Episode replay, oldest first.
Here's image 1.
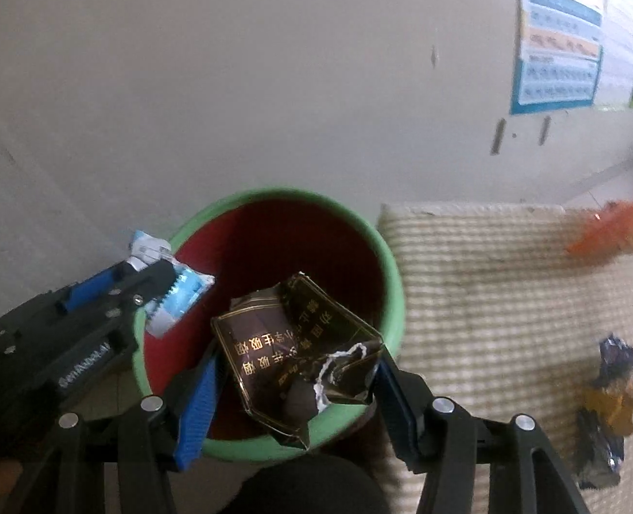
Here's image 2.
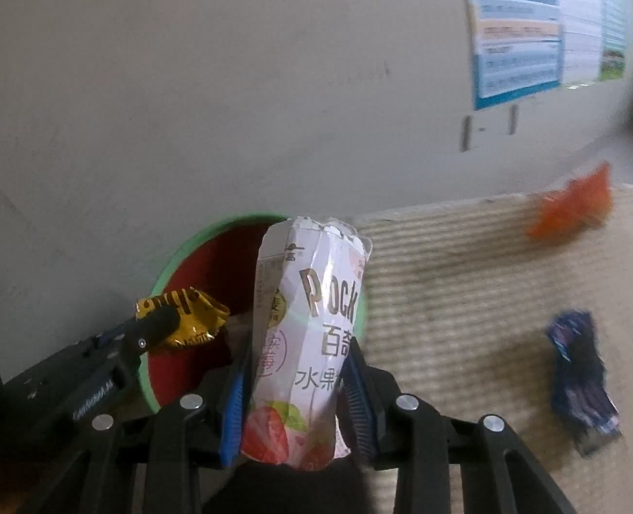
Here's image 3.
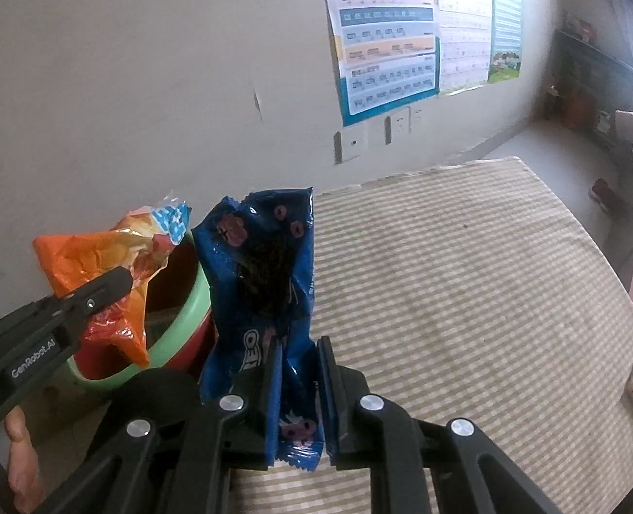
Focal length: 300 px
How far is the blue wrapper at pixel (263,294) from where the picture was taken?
0.130 m
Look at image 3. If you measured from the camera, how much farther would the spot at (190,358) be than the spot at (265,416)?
0.201 m
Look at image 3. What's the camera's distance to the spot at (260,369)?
0.093 m
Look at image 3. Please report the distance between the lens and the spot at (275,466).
0.201 m
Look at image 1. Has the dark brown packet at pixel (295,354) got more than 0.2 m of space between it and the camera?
no
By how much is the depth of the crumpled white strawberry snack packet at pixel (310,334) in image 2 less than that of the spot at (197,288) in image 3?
0.186 m
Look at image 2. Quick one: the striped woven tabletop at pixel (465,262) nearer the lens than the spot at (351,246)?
no
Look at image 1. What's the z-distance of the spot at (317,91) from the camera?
0.341 m
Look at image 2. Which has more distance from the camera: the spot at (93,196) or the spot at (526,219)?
the spot at (93,196)
